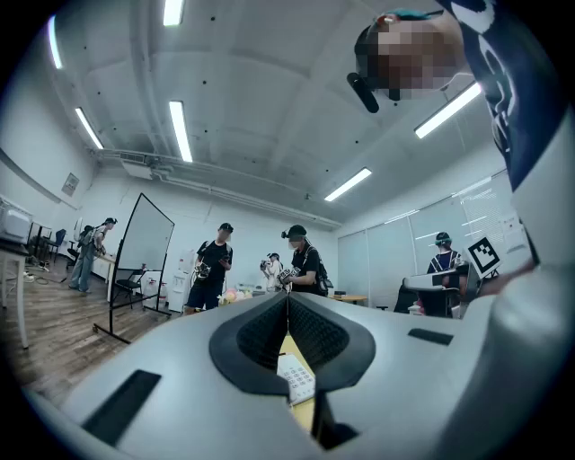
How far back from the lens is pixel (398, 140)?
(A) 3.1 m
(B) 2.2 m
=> (B) 2.2 m
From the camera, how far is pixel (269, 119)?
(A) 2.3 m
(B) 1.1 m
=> (A) 2.3 m
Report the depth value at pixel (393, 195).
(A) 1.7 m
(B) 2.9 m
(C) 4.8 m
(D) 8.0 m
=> (B) 2.9 m
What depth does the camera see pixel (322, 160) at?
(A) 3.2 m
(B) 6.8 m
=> (A) 3.2 m
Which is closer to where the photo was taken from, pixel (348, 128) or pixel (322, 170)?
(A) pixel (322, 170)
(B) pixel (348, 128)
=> (B) pixel (348, 128)
